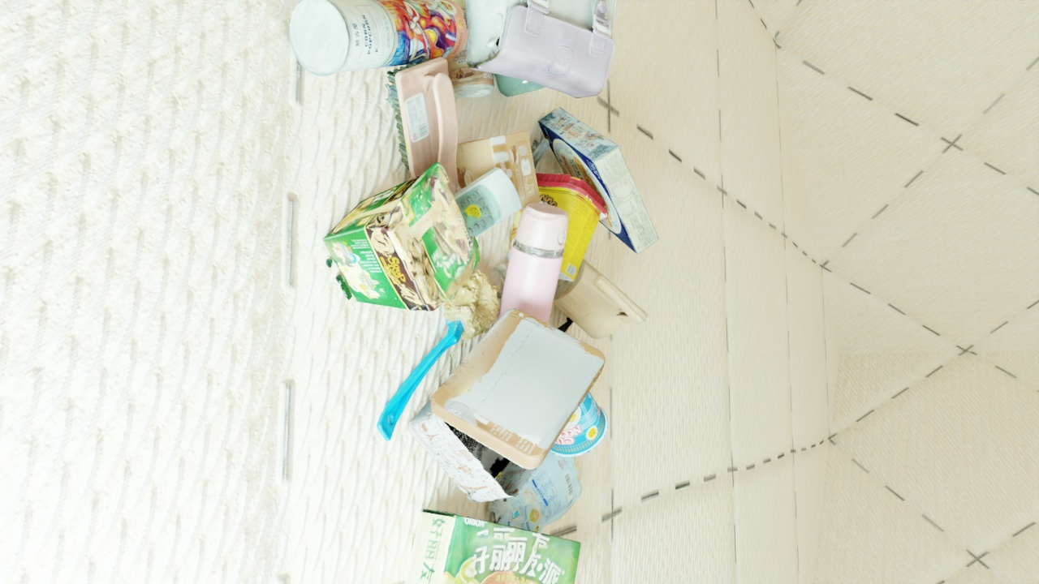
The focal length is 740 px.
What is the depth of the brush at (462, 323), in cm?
85.3
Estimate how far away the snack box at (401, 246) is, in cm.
74.7
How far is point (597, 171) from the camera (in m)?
1.076
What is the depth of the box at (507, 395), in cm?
82.2
